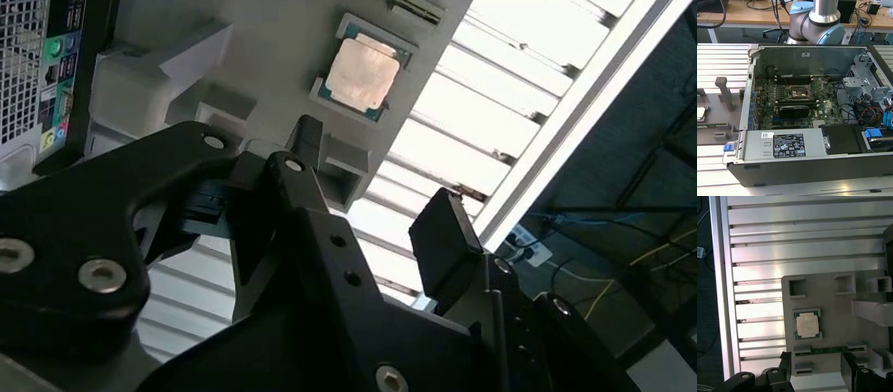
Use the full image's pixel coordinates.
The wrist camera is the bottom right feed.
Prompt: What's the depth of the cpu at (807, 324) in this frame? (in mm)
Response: Roughly 318 millimeters.

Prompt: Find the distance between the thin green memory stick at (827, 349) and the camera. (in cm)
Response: Roughly 32.4 centimeters.

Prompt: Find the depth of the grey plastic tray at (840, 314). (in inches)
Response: Roughly 13.0 inches.

